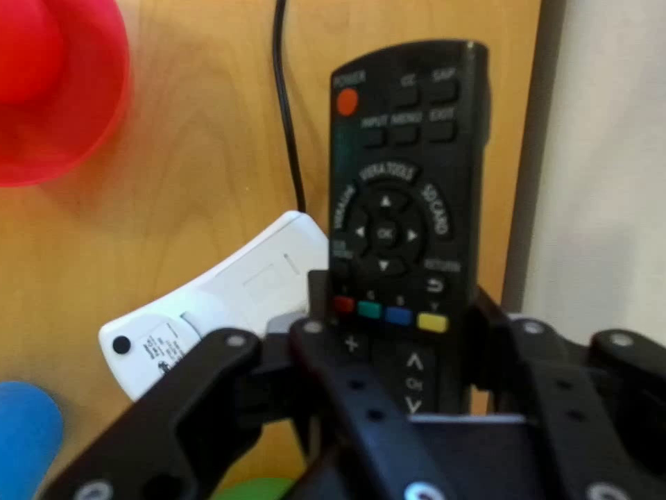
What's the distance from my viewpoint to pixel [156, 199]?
0.282 m from the camera.
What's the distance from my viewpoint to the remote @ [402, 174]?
0.136 m from the camera.
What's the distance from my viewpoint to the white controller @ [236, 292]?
0.267 m from the camera.
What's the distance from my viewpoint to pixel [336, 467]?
0.084 m from the camera.
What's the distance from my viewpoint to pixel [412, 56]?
0.131 m from the camera.
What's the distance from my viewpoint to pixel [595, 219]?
0.314 m from the camera.
